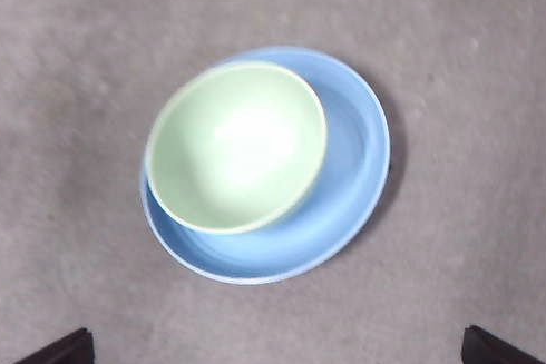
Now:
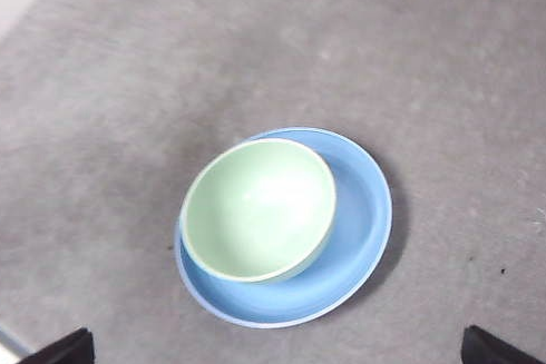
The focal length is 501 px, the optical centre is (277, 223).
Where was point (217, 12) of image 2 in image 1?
out of view
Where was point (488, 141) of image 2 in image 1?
[360, 41]
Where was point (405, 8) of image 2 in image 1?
out of view
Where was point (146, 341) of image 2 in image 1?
[42, 321]
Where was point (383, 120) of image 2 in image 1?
[254, 39]
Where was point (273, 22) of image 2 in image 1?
out of view
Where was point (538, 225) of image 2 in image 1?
[419, 115]
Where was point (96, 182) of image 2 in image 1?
out of view
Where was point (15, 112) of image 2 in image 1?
out of view
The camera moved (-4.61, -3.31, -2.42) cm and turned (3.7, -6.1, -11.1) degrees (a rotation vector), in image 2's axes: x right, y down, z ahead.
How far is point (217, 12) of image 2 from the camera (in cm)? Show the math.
Match in image 1: out of view, so can't triangulate
Depth ≈ 63.3 cm
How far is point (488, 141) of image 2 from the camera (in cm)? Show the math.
Match in image 1: (360, 41)
Lens distortion: small
Without the rotation = (360, 41) rotated by (-3.7, 6.1, 11.1) degrees = (444, 97)
Parallax in x = 444 − 488 = -44 px
Pixels from centre = 444 − 277 = 167 px
Depth = (focal length × move right − pixels from centre × move ahead) / parallax = (501 × (-4.61) − 167 × (-2.42)) / (-44) = (-2309.61 − (-404.14)) / (-44) = -1905.47 / (-44) = 43.3 cm
